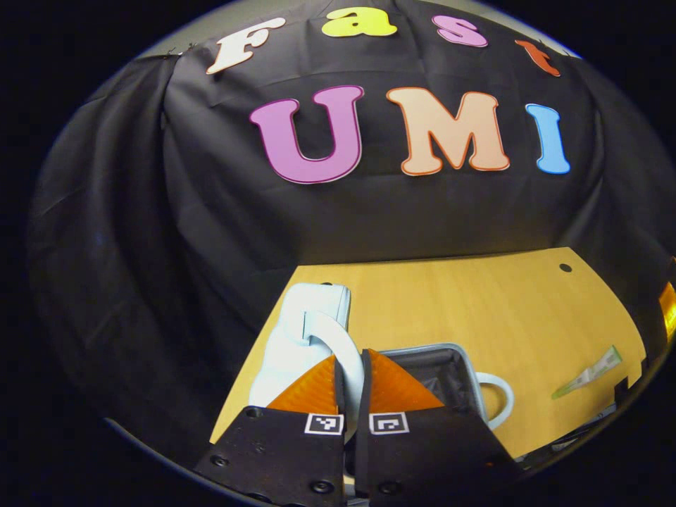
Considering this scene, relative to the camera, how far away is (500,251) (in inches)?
13.23

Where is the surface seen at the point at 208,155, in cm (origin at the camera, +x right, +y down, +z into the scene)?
(-20.1, -17.0, 27.4)

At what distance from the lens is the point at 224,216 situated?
33.9cm

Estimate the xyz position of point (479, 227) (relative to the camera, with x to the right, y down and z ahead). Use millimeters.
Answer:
(228, -49, 311)

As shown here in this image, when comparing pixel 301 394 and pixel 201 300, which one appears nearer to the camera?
pixel 301 394

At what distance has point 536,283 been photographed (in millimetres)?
260

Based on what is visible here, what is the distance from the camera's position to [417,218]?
1.031 feet

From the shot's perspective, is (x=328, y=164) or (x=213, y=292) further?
(x=213, y=292)

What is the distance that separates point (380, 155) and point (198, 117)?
0.289m

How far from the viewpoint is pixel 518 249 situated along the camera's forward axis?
32.6cm

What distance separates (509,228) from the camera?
303mm

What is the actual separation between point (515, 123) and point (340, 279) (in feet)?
1.301

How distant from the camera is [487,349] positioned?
0.651 feet

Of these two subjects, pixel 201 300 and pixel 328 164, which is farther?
pixel 201 300

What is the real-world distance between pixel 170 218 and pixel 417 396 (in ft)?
1.487

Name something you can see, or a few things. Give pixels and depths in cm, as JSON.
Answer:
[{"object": "wooden table", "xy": [469, 310], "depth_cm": 25.7}]

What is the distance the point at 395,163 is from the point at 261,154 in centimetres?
18.2

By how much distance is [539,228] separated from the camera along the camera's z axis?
0.292 meters
